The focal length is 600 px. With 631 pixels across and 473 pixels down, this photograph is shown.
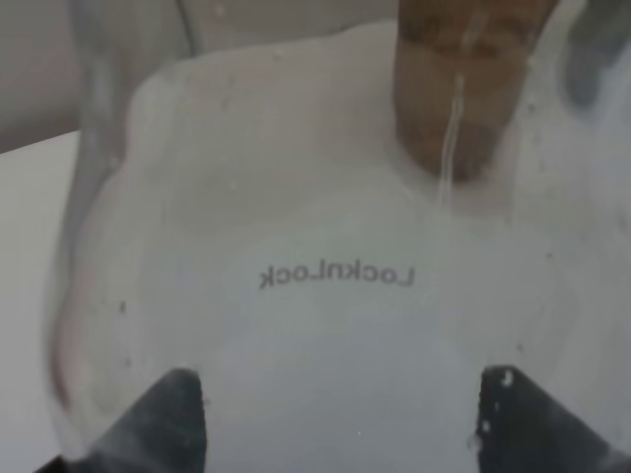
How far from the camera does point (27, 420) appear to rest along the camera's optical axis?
13.6cm

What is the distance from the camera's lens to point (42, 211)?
19.9 centimetres

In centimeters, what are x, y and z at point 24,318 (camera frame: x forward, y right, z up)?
(16.1, -7.7, -2.3)

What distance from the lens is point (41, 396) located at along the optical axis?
0.464ft

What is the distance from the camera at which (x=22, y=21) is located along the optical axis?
255 mm

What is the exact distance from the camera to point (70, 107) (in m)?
0.251

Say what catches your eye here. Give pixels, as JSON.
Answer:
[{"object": "amber cup", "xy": [463, 89]}]

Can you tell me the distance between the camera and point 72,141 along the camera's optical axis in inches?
9.29

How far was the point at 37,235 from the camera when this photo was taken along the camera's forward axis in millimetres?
189

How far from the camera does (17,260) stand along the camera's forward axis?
0.179m
